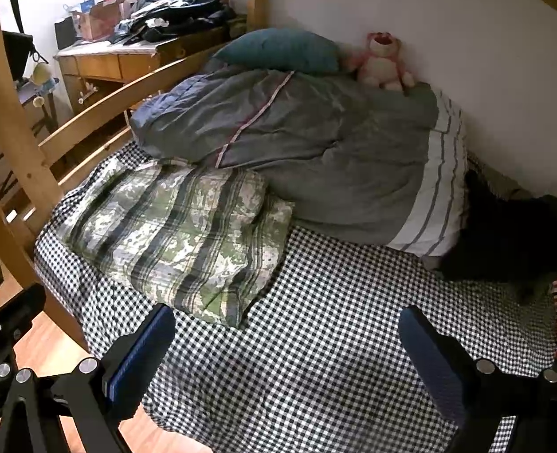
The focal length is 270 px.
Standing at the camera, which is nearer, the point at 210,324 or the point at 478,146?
the point at 210,324

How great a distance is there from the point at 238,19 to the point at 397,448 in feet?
6.12

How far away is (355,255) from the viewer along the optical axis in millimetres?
730

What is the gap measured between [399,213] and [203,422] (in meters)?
0.73

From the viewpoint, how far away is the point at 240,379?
53.1 cm

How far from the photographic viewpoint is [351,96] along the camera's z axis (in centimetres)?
93.4

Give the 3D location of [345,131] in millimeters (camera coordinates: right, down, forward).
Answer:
(221, -320, 859)

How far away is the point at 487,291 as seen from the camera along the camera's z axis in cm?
64.7

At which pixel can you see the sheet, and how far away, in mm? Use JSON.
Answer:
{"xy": [332, 346], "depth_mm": 576}

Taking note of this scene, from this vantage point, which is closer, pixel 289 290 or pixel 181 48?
pixel 289 290

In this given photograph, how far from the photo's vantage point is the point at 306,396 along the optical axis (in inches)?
20.05

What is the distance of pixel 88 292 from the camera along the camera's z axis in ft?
2.05

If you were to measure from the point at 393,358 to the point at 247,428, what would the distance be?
0.38m

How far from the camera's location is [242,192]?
0.75 metres

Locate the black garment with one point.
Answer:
[509,235]

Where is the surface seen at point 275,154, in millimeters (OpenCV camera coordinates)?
(-9, -216, 799)

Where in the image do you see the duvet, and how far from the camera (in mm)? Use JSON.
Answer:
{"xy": [332, 160], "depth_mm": 792}

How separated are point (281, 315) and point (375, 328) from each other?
233mm

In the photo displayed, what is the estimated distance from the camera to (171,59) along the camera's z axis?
1.03 m
